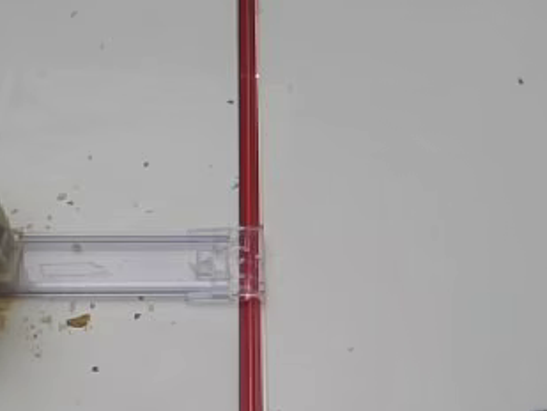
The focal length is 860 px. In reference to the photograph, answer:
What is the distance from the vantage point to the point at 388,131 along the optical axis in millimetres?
436

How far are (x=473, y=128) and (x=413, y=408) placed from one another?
15.4 cm

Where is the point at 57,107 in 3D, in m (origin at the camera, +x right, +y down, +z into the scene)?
(-0.112, -0.051, 0.448)

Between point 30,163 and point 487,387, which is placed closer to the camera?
point 487,387

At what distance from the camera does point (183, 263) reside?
39.1cm

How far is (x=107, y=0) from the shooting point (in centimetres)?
49.3

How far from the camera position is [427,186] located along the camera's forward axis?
416 mm

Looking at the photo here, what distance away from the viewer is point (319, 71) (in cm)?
46.0

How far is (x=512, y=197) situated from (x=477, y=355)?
0.086 m

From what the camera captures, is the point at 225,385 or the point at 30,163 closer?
the point at 225,385

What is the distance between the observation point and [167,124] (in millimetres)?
439

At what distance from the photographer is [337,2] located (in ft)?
1.609

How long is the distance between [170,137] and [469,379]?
187mm

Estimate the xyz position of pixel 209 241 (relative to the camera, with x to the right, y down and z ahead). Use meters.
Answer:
(-0.029, 0.017, 0.395)

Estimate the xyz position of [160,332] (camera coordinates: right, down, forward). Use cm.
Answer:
(-5.0, 5.5, 37.5)

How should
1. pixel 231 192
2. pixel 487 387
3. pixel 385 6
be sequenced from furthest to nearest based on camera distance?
pixel 385 6
pixel 231 192
pixel 487 387

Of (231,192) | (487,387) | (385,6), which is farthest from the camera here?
(385,6)

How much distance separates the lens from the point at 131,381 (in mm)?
363

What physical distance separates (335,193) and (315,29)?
0.368 feet

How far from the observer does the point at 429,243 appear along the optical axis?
0.397 metres

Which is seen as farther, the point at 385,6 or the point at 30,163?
the point at 385,6

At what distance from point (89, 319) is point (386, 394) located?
5.25 inches

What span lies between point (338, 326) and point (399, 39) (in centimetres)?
17.9
